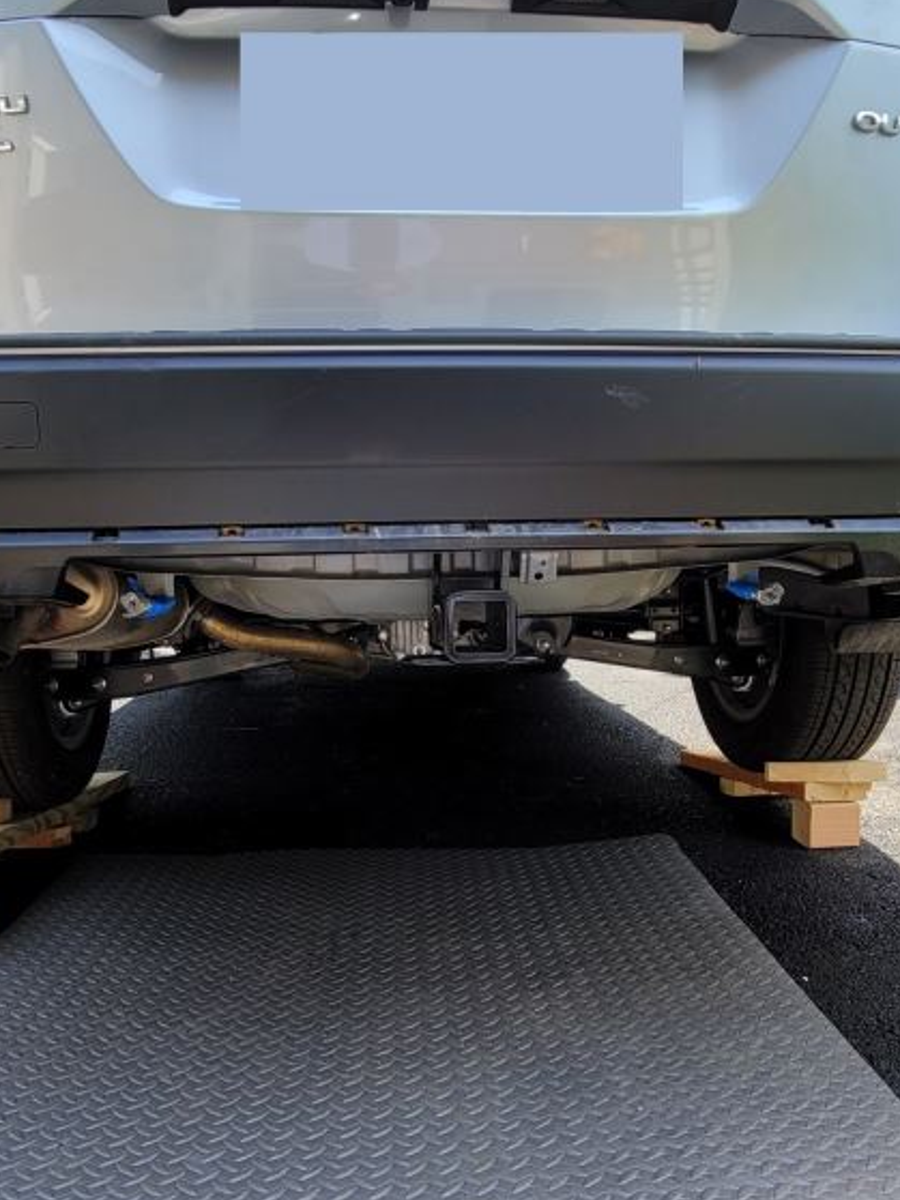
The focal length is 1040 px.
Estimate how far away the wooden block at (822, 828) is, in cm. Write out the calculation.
Edge pixels: (790, 825), (862, 825)
Real size ≈ 16.1 cm
Size in the image = 862 - 790 = 72 px
Distance = focal length × real size / size in the image = 1040 × 16.1 / 72 = 232.6 cm
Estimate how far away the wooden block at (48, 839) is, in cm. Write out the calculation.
Edge pixels: (18, 845), (77, 831)
Real size ≈ 13.6 cm
Size in the image = √((77 - 18)² + (845 - 831)²) = 61 px
Distance = focal length × real size / size in the image = 1040 × 13.6 / 61 = 231.9 cm
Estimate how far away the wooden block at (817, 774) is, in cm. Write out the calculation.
Edge pixels: (762, 774), (886, 773)
Real size ≈ 27.1 cm
Size in the image = √((886 - 762)² + (774 - 773)²) = 124 px
Distance = focal length × real size / size in the image = 1040 × 27.1 / 124 = 227.3 cm
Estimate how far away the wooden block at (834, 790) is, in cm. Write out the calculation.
Edge pixels: (800, 791), (870, 791)
Real size ≈ 15.6 cm
Size in the image = 870 - 800 = 70 px
Distance = focal length × real size / size in the image = 1040 × 15.6 / 70 = 231.8 cm
